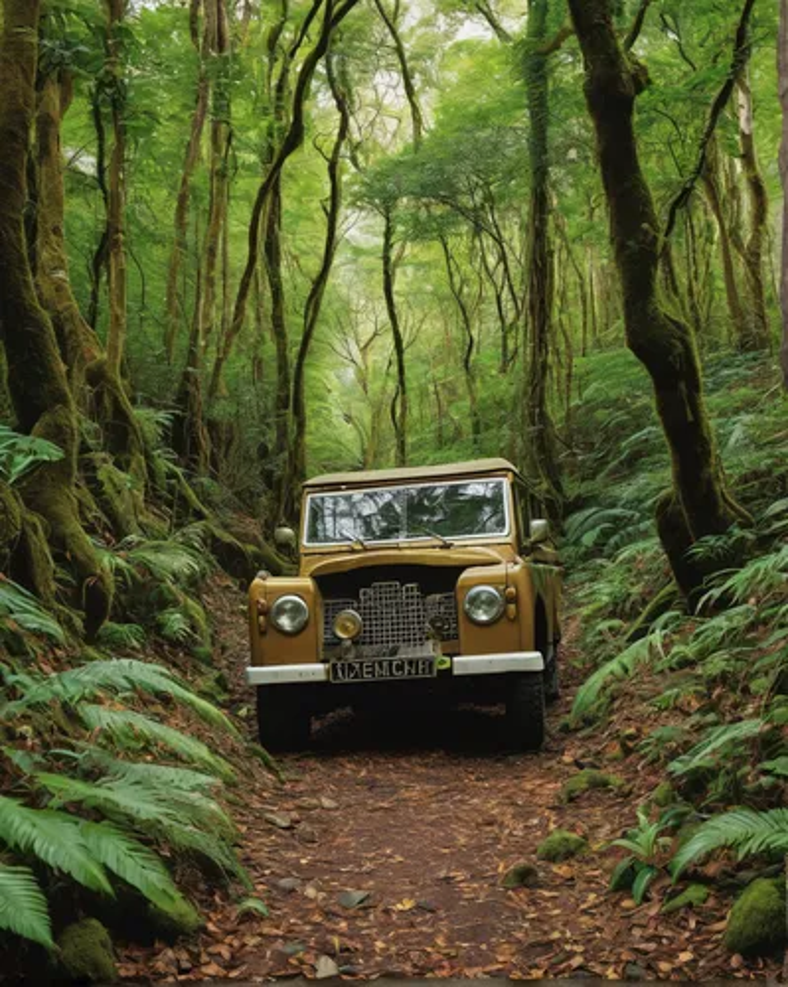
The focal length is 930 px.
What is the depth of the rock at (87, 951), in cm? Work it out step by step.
Edge pixels: (87, 917), (87, 984)
Real size ≈ 21.4 cm
Apparent size = 984 - 917 = 67 px
Depth = focal length · real size / apparent size = 930 · 21.4 / 67 = 297.0 cm
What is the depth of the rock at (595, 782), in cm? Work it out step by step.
Edge pixels: (559, 796), (623, 780)
Real size ≈ 38.6 cm
Apparent size = √((623 - 559)² + (796 - 780)²) = 66 px
Depth = focal length · real size / apparent size = 930 · 38.6 / 66 = 543.9 cm
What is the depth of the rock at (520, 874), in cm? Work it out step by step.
Edge pixels: (503, 876), (538, 876)
Real size ≈ 15.9 cm
Apparent size = 538 - 503 = 35 px
Depth = focal length · real size / apparent size = 930 · 15.9 / 35 = 422.5 cm
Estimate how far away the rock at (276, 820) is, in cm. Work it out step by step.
Edge pixels: (263, 815), (293, 826)
Real size ≈ 18.0 cm
Apparent size = √((293 - 263)² + (826 - 815)²) = 32 px
Depth = focal length · real size / apparent size = 930 · 18.0 / 32 = 523.1 cm
